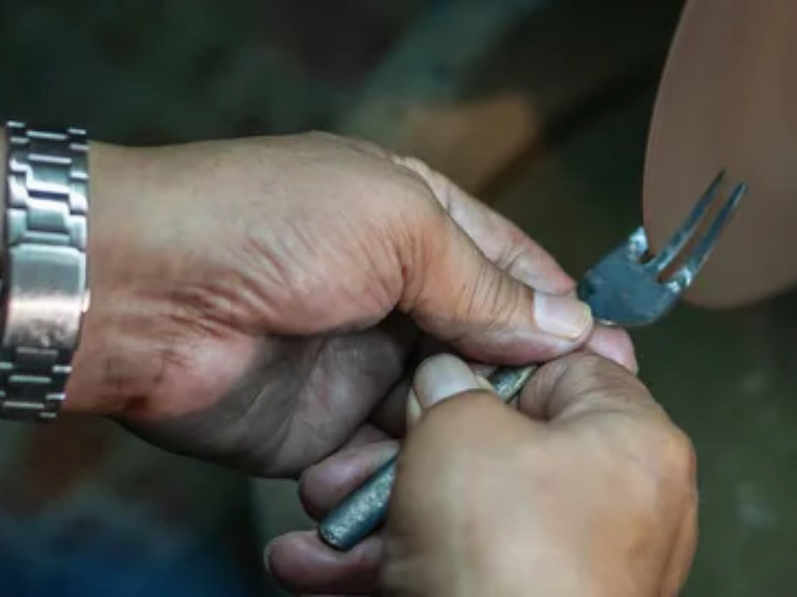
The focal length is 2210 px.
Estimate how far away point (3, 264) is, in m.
0.516
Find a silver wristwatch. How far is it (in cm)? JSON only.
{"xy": [38, 277], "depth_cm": 51.5}
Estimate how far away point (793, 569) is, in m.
0.761
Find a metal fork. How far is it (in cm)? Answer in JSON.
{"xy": [609, 299], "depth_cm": 59.5}
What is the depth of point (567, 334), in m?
0.567
